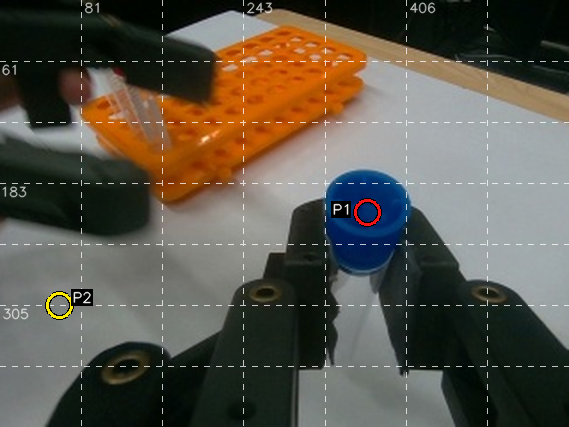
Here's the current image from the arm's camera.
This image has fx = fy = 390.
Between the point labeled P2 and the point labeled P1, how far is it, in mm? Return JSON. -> {"result_mm": 242}
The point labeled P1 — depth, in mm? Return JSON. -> {"result_mm": 87}
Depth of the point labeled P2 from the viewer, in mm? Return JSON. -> {"result_mm": 257}
